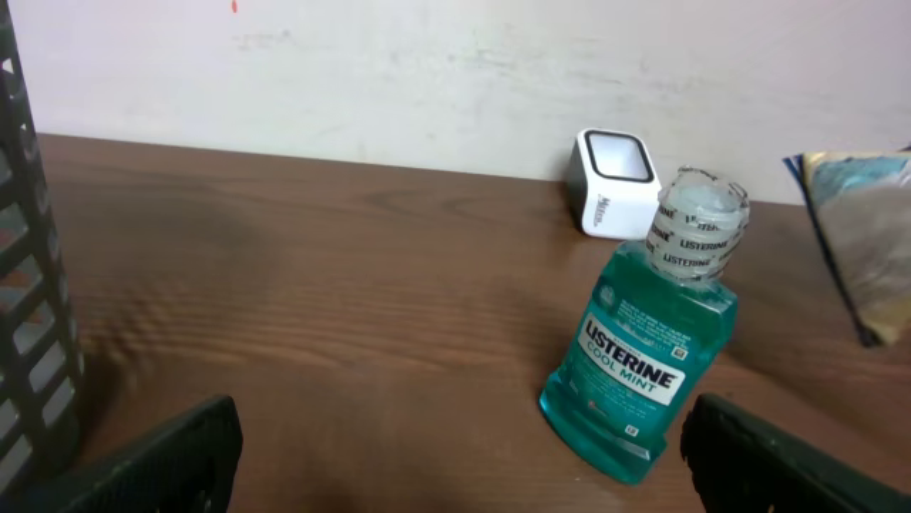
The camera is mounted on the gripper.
### how much do we shift the wrist sideways to center the fingers on the Listerine mouthwash bottle
Answer in cm.
The left-right offset of the Listerine mouthwash bottle with respect to the end effector is 9.5 centimetres to the right.

### Along the gripper's forward direction, how far do the fingertips have left to the Listerine mouthwash bottle? Answer in cm.
In the pointing direction, the distance still to close between the jaws and the Listerine mouthwash bottle is 11.2 centimetres.

